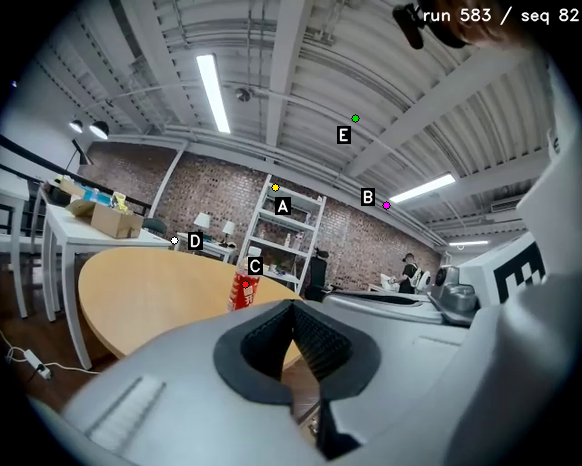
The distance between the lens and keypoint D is 2.20 meters.
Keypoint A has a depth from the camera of 2.00 meters.
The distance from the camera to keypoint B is 2.68 meters.
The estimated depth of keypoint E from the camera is 1.50 meters.
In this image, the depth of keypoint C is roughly 0.30 meters.
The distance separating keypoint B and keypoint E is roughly 1.99 meters.
